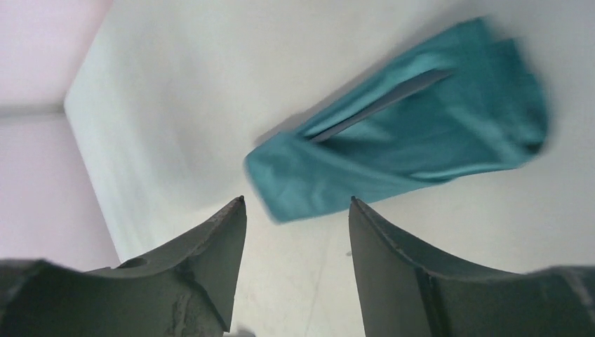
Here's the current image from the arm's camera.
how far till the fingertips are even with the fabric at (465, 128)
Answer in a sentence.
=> The remaining forward travel before the fingers are even with the fabric at (465, 128) is 0.066 m.
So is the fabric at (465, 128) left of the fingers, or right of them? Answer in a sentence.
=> With respect to the fingers, the fabric at (465, 128) is located on the right.
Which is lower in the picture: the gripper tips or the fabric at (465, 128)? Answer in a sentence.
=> The gripper tips are lower in the picture.
